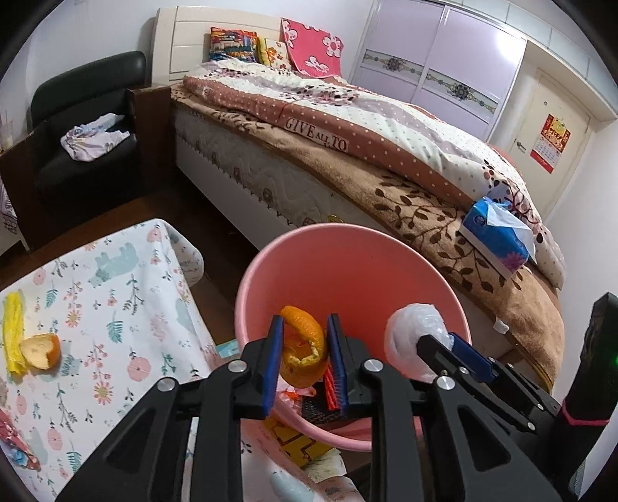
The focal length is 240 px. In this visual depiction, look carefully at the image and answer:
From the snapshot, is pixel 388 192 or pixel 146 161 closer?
pixel 388 192

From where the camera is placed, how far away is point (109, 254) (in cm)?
19.5

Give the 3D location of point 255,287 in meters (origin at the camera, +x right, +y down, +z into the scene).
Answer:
(-0.043, 0.021, 0.196)

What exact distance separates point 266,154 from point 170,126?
71.2 cm

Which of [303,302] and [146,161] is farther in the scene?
[146,161]

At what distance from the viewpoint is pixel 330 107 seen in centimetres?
50.8

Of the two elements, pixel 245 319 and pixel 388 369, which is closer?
pixel 388 369

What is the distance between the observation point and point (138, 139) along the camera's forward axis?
76.4 cm

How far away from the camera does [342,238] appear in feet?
0.87

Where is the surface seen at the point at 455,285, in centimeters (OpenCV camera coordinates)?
(25.5, 4.0, 35.4)

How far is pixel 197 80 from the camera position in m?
0.77

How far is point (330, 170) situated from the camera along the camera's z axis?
1.486 ft

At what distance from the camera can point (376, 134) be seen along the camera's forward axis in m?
0.42

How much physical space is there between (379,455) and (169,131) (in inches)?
49.41

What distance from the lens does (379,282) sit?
0.963ft

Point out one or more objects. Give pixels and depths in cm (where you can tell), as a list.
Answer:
- pink bucket (348, 263): 28.5 cm
- bed (348, 162): 45.9 cm
- curled orange peel (305, 348): 11.3 cm
- yellow wrapper (14, 332)
- floral cloth (116, 290): 17.9 cm
- black armchair (85, 128)

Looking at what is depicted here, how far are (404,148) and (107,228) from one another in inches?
46.70

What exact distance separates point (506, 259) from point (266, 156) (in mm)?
584
